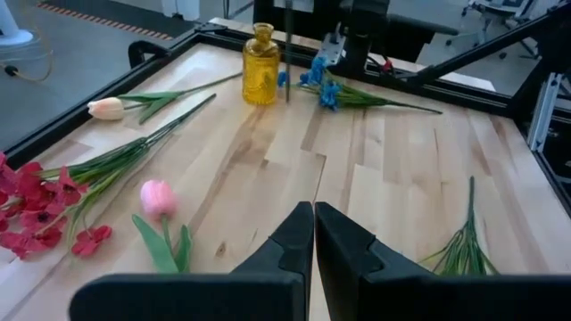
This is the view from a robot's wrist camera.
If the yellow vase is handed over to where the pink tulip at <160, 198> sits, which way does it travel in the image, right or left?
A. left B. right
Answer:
A
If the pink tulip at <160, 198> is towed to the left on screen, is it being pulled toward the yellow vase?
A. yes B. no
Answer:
B
